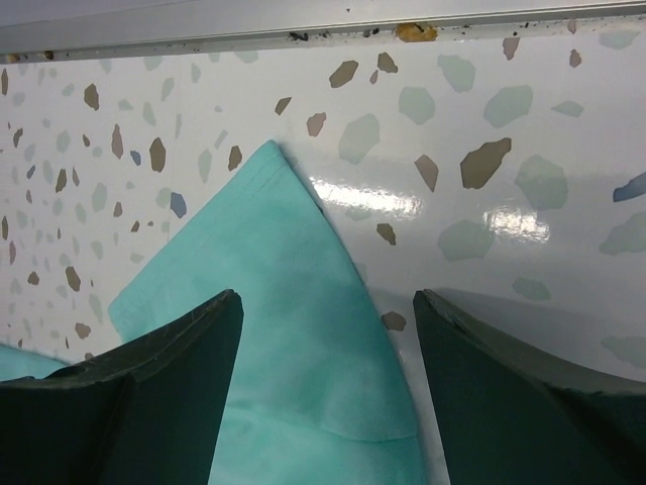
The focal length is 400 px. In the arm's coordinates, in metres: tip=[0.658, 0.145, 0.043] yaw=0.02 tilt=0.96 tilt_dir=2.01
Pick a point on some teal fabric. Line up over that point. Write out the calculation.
Teal fabric: pixel (319, 411)
Spot straight below the gripper: (352, 290)
Gap right in the image ≈ -0.019 m
Gap up in the image ≈ -0.058 m
Image right, in the arm's axes = (cos(yaw), sin(yaw)) = (cos(0.02), sin(0.02)) = (1.000, 0.020)
Image up, in the arm's axes = (-sin(yaw), cos(yaw)) = (-0.020, 1.000)
Move = gap right × image right + gap up × image up = -0.019 × (1.000, 0.020) + (-0.058) × (-0.020, 1.000) = (-0.018, -0.058) m
New position = tip + move = (0.658, 0.145) + (-0.018, -0.058) = (0.640, 0.087) m
Distance to move = √((-0.018)² + (-0.058)²) = 0.061 m
Lined up to begin with (within 0.02 m)? 0.061 ≥ 0.02, so no
